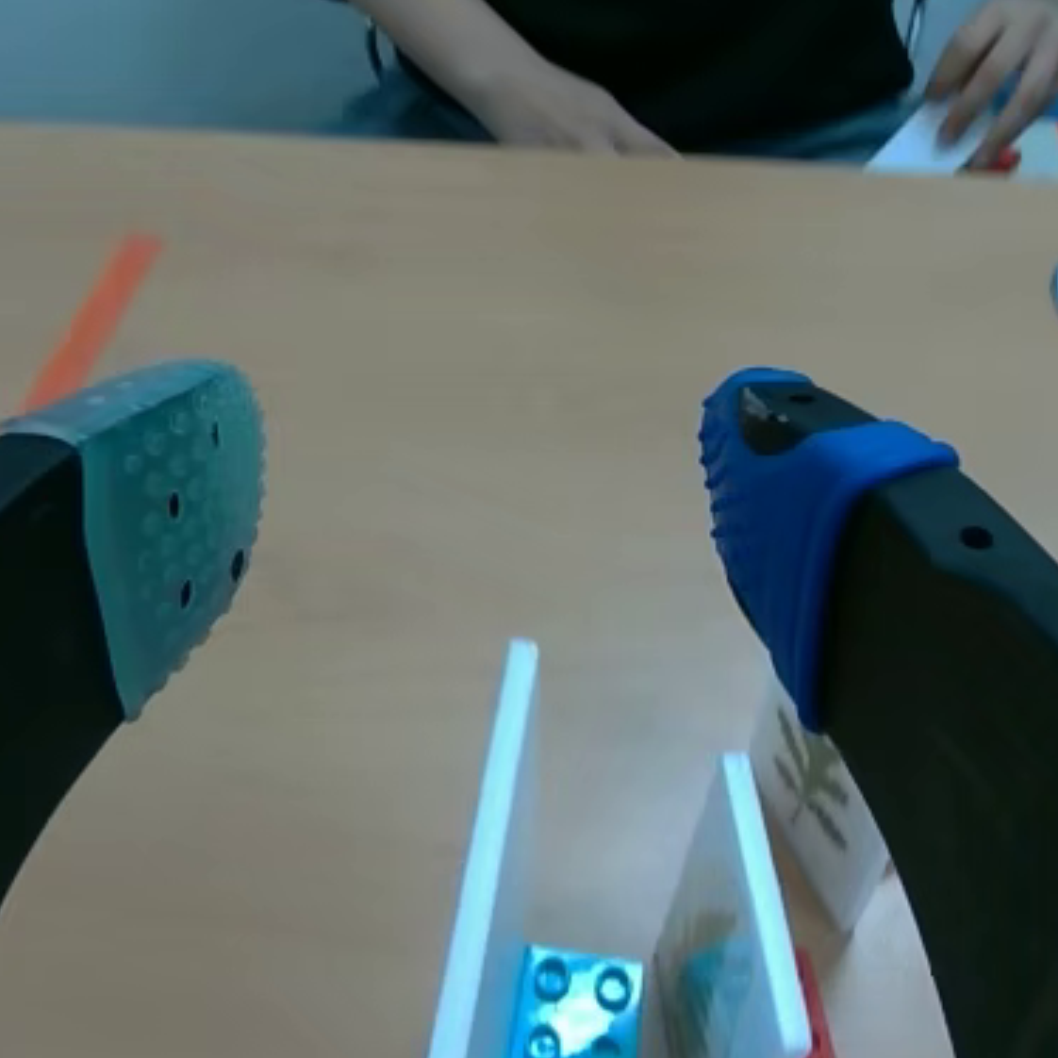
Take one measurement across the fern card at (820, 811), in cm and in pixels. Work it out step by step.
Real size ≈ 5.8 cm
Endpoints: (762, 712), (869, 895)
Size in the image = √((869 − 762)² + (895 − 712)²) = 212 px
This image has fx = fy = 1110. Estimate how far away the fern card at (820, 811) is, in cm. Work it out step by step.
Depth = focal length × real size ÷ size in the image = 1110 × 5.8 ÷ 212 = 30.4 cm
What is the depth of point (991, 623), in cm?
8.8
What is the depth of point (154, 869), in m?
0.33
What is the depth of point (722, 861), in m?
0.23
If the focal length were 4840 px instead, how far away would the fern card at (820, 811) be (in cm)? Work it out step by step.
Depth = focal length × real size ÷ size in the image = 4840 × 5.8 ÷ 212 = 132.4 cm
